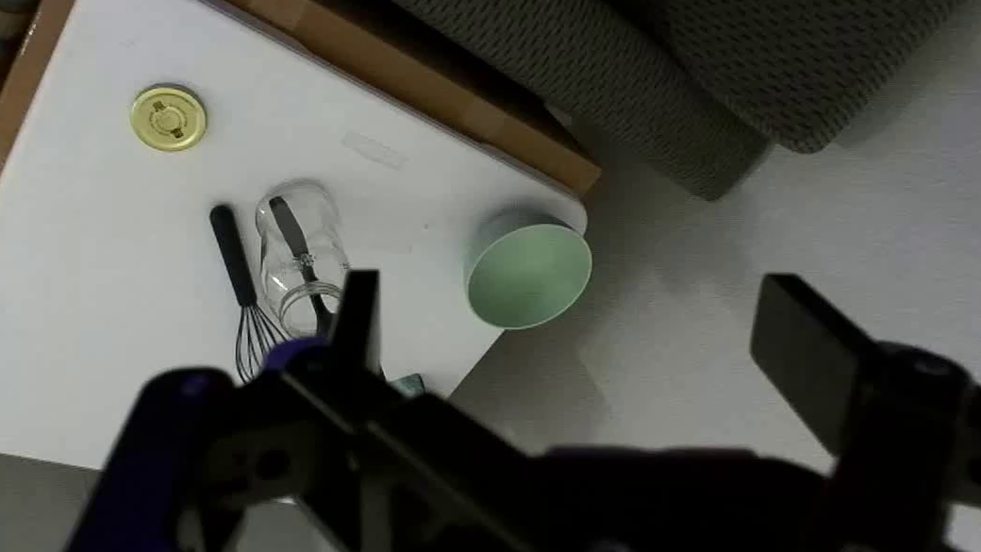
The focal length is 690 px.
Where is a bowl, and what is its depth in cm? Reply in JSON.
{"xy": [529, 279], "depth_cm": 85.7}
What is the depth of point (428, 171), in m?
0.75
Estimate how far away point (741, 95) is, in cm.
81.6
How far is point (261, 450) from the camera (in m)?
0.11
